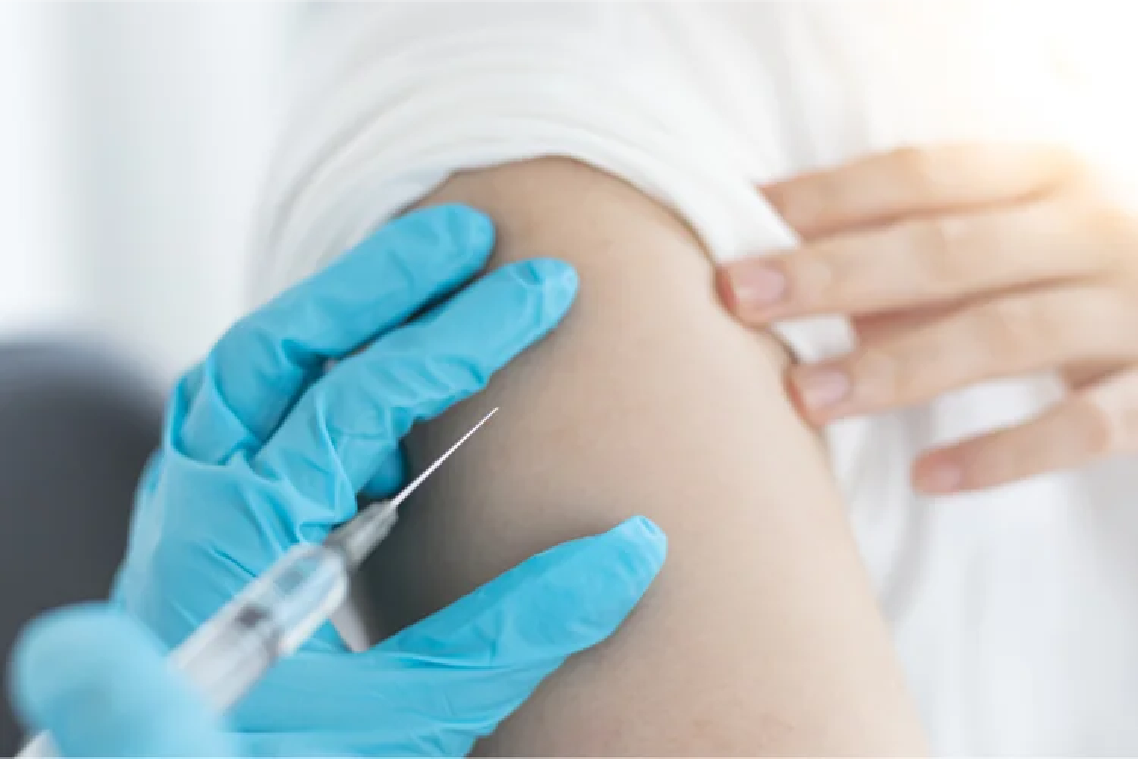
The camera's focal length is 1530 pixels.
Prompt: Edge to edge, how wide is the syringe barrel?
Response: Probably around 1.3cm.

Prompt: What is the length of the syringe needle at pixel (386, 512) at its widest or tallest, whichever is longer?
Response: close to 4.0cm

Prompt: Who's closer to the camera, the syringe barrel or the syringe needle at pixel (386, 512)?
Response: The syringe barrel, by the look of it.

